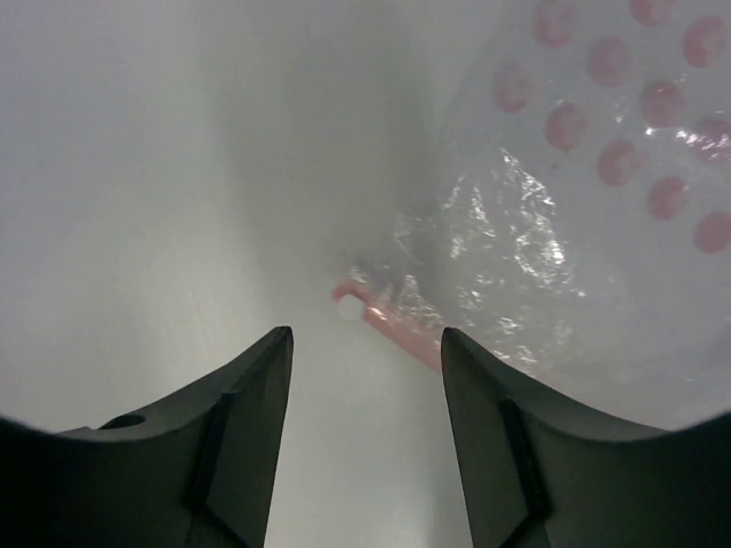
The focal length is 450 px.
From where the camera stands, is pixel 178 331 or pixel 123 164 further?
pixel 178 331

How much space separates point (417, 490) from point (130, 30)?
333mm

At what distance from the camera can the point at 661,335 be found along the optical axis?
295mm

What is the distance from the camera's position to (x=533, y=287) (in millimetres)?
282

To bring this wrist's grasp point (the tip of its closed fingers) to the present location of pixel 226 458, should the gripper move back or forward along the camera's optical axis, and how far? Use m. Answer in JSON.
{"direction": "back", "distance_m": 0.067}

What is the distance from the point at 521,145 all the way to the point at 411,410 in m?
0.180

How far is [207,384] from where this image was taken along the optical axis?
9.5 cm

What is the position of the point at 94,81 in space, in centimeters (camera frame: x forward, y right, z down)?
(24.1, -15.0, -10.8)

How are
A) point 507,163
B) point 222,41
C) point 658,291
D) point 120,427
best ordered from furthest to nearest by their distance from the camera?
point 658,291, point 507,163, point 222,41, point 120,427

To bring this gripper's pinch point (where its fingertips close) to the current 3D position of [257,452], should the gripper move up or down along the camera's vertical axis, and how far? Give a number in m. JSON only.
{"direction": "down", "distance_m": 0.022}

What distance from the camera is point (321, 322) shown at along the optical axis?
0.279 metres

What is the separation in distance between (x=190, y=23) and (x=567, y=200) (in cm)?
23.6

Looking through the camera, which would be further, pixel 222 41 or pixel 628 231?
pixel 628 231

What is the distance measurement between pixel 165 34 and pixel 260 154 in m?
0.079

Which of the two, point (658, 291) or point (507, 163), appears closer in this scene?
point (507, 163)

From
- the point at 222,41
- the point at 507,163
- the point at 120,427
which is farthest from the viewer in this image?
the point at 507,163

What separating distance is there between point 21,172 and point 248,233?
13.0cm

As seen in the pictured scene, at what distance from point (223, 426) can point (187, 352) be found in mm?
217

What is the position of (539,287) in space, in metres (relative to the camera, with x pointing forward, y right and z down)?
(0.282, 0.107, 0.005)

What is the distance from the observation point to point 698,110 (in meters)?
0.262

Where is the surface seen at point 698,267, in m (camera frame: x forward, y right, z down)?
(0.285, 0.211, -0.007)

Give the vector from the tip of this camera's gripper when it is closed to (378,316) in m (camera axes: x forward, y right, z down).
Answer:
(0.132, 0.007, 0.004)

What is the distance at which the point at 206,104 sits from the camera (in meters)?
0.247

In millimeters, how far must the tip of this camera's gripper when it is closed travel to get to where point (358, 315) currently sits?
131

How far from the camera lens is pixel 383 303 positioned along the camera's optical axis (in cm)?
27.9

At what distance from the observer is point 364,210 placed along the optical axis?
0.265 meters

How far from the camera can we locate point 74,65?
239 millimetres
